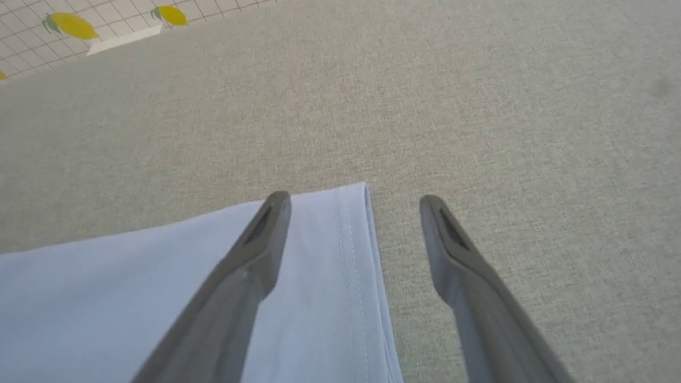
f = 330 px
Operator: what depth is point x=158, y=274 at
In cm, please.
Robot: 19.7 cm
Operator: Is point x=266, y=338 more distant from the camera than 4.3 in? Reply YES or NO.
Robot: YES
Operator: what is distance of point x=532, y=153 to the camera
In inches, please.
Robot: 7.9 in
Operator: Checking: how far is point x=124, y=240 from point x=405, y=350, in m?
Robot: 0.183 m
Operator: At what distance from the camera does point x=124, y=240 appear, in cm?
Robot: 21.3 cm
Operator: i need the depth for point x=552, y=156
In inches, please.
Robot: 7.8 in
